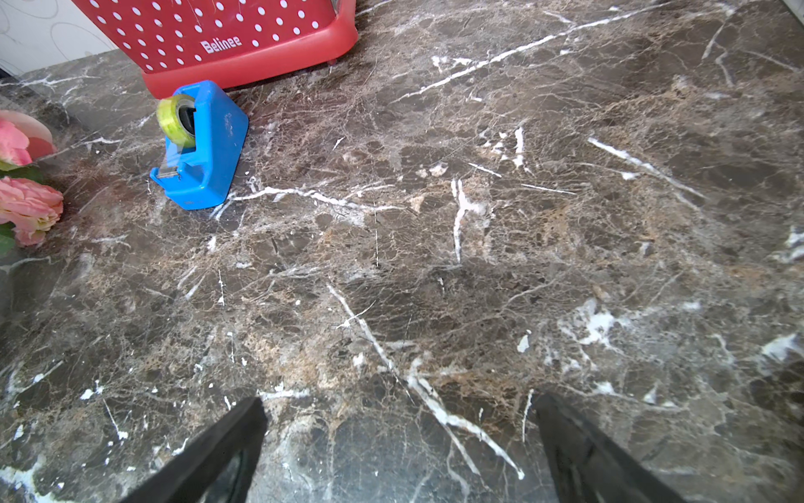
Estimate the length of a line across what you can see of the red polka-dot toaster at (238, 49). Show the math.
Actual span ≈ 25.5 cm
Endpoints: (120, 49), (350, 49)
Span in pixels = 350 - 120 = 230 px
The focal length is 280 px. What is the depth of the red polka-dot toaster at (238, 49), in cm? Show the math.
Distance from the camera = focal length * actual span / span in pixels = 280 * 25.5 / 230 = 31.0 cm
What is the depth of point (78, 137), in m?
0.390
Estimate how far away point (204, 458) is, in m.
0.068
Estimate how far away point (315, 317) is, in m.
0.220
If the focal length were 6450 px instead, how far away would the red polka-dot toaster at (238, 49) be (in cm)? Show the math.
Distance from the camera = focal length * actual span / span in pixels = 6450 * 25.5 / 230 = 715.1 cm
